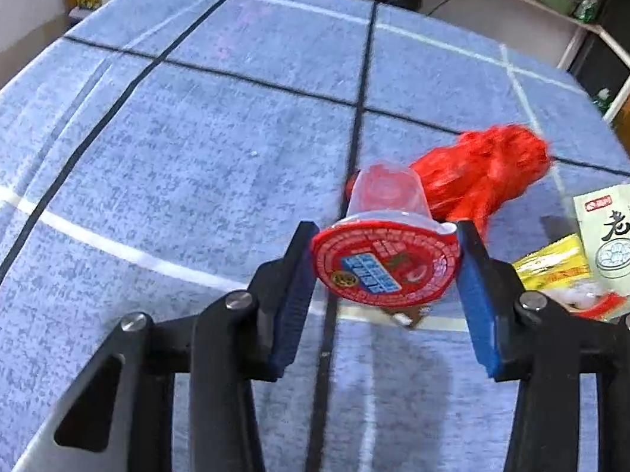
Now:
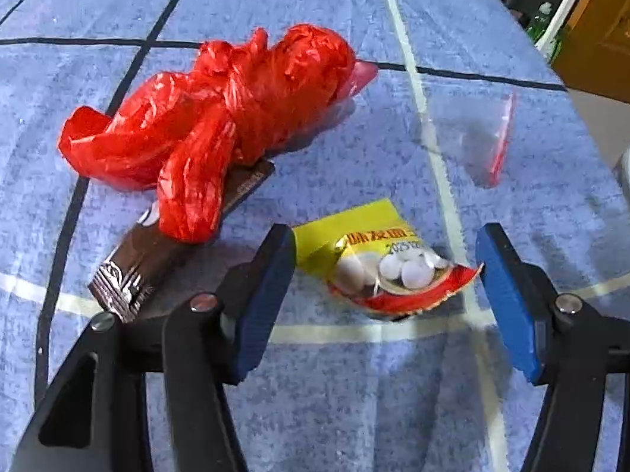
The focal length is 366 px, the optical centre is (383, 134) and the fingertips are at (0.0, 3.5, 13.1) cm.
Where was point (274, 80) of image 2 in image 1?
[511, 164]
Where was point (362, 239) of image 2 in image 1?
[553, 276]
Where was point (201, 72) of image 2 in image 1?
[472, 152]
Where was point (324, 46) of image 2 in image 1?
[537, 144]
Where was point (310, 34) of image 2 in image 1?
[525, 134]
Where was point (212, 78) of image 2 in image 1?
[479, 157]
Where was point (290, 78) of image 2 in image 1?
[519, 164]
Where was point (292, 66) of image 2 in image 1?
[525, 157]
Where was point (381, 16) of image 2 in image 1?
[520, 111]
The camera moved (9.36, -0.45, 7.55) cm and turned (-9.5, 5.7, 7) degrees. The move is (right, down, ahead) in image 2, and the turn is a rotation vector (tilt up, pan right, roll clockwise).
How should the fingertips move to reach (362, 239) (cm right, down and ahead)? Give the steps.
Match in image 1: (553, 276)
Lens distortion: too large to triangulate
Depth by eye ≈ 11.7 cm
Right of the camera = (x - centre x) × depth / focal length = (362 - 383) × 11.7 / 366 = -0.7 cm
Down from the camera = (y - centre y) × depth / focal length = (239 - 134) × 11.7 / 366 = 3.4 cm
Offset = (right, down, depth) - fingertips = (-0.7, 3.4, 11.7) - (0.0, 3.5, 13.1) = (-0.7, -0.1, -1.4) cm
If I closed now, would that point be between the fingertips? yes
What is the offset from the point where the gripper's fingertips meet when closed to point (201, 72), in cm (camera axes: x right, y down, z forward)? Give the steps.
Match in image 1: (472, 152)
Lens distortion: too large to triangulate
Depth by eye ≈ 12.1 cm
Right of the camera ≈ -6.7 cm
Down from the camera ≈ -2.3 cm
Offset = (right, down, depth) - fingertips = (-6.7, -2.3, 12.1) - (0.0, 3.5, 13.1) = (-6.7, -5.8, -1.0) cm
If I closed now, would that point be between the fingertips? no
